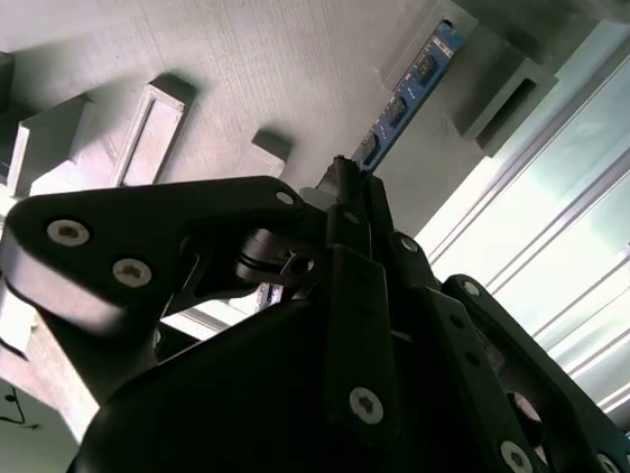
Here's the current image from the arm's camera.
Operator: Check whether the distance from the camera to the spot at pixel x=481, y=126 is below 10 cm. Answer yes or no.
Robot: no
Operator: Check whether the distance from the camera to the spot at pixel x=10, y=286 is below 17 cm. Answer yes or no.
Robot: yes
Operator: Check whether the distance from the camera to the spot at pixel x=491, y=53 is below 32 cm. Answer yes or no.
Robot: yes
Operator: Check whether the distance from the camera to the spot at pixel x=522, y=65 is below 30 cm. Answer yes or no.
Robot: yes
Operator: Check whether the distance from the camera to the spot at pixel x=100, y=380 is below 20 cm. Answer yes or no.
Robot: yes
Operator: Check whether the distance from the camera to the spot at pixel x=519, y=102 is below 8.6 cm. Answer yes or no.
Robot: no
